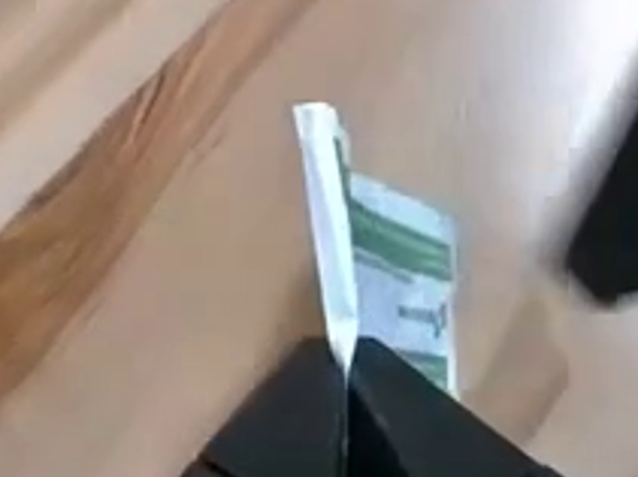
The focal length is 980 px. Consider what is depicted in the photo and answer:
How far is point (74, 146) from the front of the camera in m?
0.11

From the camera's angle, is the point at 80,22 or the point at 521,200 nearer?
the point at 80,22

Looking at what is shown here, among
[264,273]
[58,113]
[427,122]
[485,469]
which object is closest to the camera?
[485,469]

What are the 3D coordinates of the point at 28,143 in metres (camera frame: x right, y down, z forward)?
(-0.033, -0.011, 0.109)

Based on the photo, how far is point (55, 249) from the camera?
0.11 m

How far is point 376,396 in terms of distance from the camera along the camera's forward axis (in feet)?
0.28

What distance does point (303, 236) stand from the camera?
0.15 m

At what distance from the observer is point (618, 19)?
226mm

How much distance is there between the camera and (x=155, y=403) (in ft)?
0.42

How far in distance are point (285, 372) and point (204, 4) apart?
0.188 ft

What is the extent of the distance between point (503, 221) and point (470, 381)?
32 mm

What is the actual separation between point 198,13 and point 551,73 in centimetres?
10.0

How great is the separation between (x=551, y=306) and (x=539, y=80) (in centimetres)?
4.9

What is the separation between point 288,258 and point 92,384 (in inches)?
1.51

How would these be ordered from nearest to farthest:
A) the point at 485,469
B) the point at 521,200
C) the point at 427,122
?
the point at 485,469 → the point at 427,122 → the point at 521,200

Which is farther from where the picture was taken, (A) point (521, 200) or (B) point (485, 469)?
(A) point (521, 200)

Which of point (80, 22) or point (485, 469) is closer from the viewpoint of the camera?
point (485, 469)

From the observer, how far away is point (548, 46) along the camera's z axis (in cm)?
20.2

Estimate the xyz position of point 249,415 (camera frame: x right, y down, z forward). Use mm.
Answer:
(-6, 15, 82)

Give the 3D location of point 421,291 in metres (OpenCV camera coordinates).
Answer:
(0.017, 0.009, 0.170)

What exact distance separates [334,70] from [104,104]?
0.145 ft

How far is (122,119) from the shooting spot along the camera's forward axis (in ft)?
0.39

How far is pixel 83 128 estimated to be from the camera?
114mm
